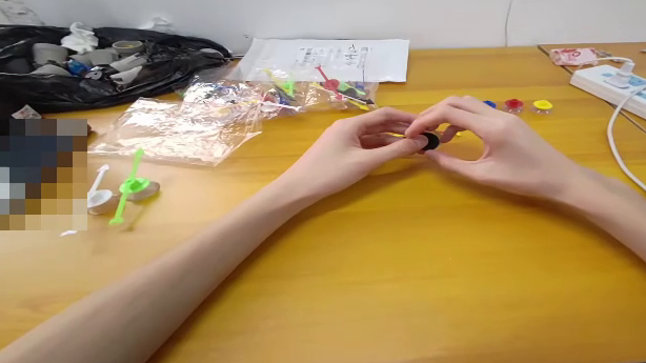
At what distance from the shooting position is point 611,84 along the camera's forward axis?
1.146 feet

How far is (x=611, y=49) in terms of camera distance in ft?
1.574

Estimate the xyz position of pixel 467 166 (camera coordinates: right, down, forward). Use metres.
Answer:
(0.119, -0.014, 0.262)

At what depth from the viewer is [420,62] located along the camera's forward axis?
1.726 feet

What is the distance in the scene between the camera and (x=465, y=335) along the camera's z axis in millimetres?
218

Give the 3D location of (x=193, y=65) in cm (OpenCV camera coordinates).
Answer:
(-18.5, -22.4, 50.7)

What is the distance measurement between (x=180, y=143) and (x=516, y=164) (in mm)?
354

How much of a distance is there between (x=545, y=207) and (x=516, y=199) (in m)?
0.025

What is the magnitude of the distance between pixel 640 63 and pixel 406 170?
56.1 cm

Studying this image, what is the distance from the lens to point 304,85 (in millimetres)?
452

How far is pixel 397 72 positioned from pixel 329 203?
12.10 inches

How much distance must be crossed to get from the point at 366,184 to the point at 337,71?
0.287m

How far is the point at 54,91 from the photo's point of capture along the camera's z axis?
1.646ft

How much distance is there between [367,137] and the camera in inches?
12.69

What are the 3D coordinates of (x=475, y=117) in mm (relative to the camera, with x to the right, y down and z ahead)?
(114, -63, 231)

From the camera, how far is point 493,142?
0.230 metres

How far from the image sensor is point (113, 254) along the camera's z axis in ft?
1.058
